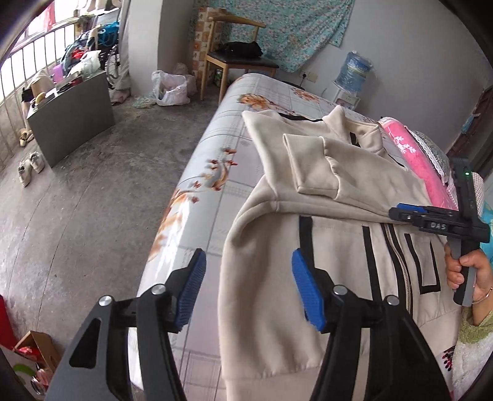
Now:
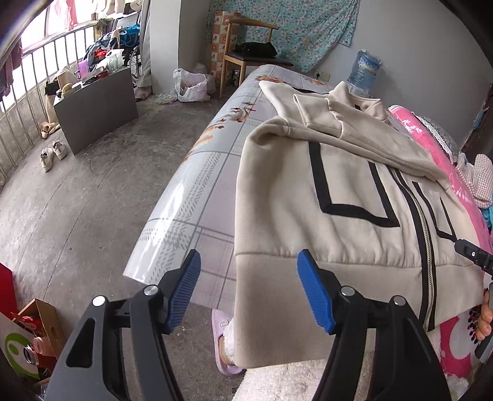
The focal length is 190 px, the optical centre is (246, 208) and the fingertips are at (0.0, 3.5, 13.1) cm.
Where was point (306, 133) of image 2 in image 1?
[297, 206]
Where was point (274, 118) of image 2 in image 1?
[259, 190]
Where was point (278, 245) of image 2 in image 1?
[261, 370]
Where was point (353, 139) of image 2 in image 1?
[349, 200]
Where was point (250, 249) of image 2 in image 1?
[236, 376]
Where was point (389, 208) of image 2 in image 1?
[376, 286]
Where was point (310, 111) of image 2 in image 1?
[303, 165]
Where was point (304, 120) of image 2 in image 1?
[296, 181]
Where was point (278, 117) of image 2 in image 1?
[265, 185]
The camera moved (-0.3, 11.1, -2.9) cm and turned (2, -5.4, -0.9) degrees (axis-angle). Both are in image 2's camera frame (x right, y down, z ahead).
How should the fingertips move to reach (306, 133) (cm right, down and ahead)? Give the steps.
Same point in image 1: (297, 206)
Lens distortion: too large to triangulate
Estimated depth ~ 24.3 cm
Right of the camera ~ 8.4 cm
Down from the camera ~ -10.5 cm
From the fingertips = (right, down, depth) - fingertips = (8.4, -10.5, 24.3) - (0.0, 3.5, 13.1) = (8.4, -14.0, 11.2) cm
Is that point where the fingertips would close? no
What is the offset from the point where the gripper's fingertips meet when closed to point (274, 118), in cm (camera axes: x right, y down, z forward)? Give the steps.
Same point in image 1: (259, 190)
Lens distortion: too large to triangulate
Estimated depth ~ 23.5 cm
Right of the camera ~ 3.7 cm
Down from the camera ~ -12.1 cm
From the fingertips = (right, down, depth) - fingertips = (3.7, -12.1, 23.5) - (0.0, 3.5, 13.1) = (3.7, -15.6, 10.4) cm
Is that point where the fingertips would close? no
